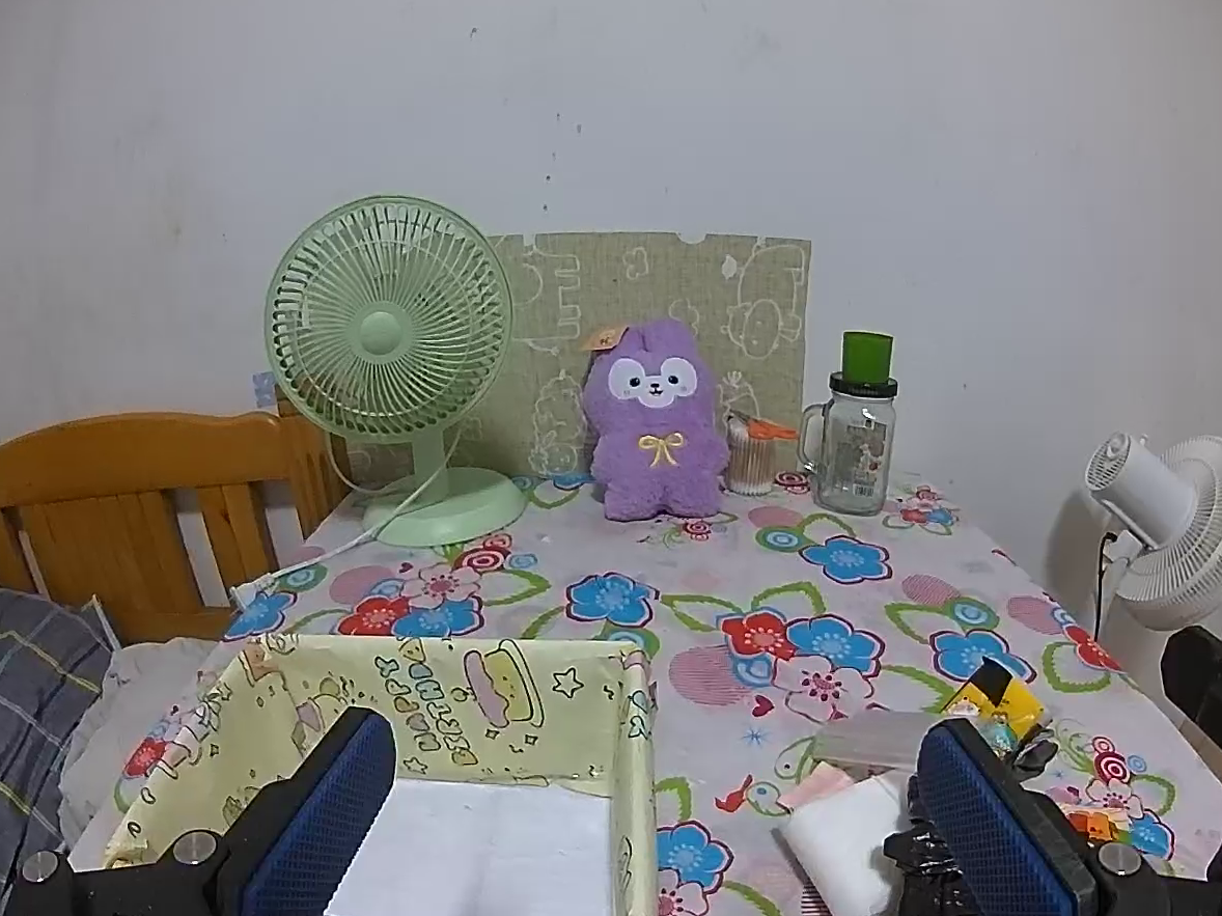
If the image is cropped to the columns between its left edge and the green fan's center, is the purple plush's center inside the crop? No
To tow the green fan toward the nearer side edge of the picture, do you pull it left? Yes
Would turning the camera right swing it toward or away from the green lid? Toward
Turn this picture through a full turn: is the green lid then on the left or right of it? Right
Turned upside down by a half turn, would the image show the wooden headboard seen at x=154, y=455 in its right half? Yes
